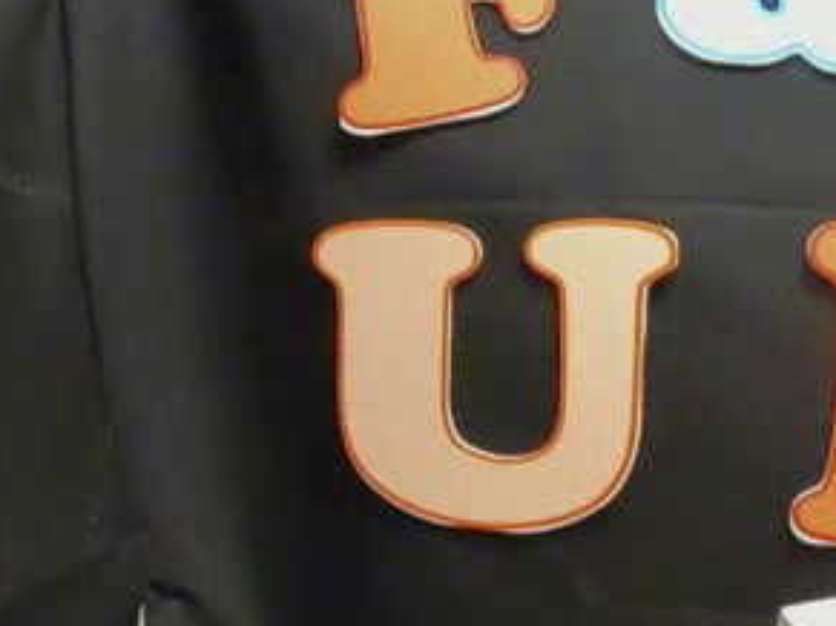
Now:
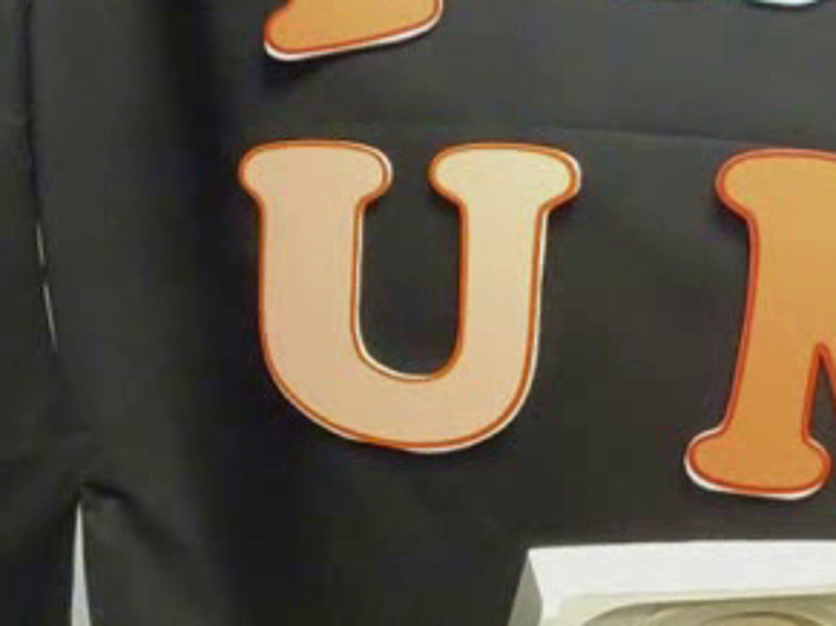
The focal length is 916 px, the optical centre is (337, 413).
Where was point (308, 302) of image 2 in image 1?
[394, 387]
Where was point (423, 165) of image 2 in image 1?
[517, 242]
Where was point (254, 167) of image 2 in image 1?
[328, 249]
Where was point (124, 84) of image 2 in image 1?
[175, 159]
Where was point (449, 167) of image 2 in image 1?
[544, 244]
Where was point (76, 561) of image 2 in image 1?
out of view
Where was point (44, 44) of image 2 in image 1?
[86, 118]
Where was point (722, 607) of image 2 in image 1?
out of view
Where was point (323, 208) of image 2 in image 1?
[408, 289]
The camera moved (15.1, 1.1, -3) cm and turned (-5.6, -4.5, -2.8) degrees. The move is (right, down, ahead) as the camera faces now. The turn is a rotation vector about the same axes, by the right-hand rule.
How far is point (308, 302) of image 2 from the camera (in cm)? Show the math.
In image 1: (394, 387)
Lens distortion: too large to triangulate
Depth by eye ~ 88.0 cm
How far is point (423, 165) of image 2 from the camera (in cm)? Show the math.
In image 1: (517, 242)
Lens distortion: too large to triangulate
Depth by eye ~ 78.9 cm
